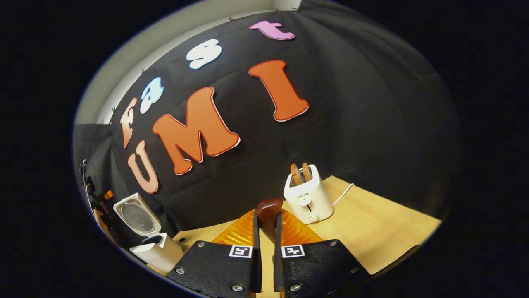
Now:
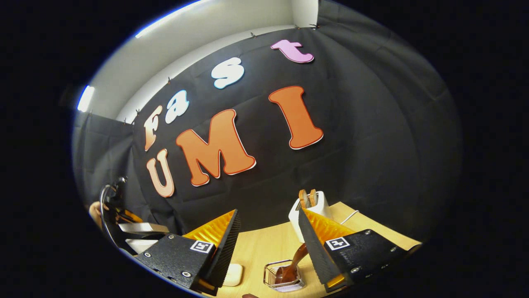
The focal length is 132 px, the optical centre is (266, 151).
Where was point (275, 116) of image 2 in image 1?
[256, 90]
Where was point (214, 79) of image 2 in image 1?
[189, 61]
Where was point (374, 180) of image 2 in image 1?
[365, 152]
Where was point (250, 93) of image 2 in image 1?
[228, 69]
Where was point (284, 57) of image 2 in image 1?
[264, 35]
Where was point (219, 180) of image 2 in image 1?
[202, 164]
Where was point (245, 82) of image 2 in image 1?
[223, 60]
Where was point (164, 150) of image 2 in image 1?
[142, 141]
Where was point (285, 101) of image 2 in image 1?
[266, 74]
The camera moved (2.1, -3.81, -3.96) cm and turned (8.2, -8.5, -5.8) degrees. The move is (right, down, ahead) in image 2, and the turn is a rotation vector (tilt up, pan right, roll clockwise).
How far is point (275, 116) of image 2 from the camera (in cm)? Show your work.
Same point in image 1: (256, 90)
Lens distortion: too large to triangulate
Estimated depth ≈ 57.0 cm
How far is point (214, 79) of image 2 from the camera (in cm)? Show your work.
Same point in image 1: (189, 61)
Lens distortion: too large to triangulate
Estimated depth ≈ 62.2 cm
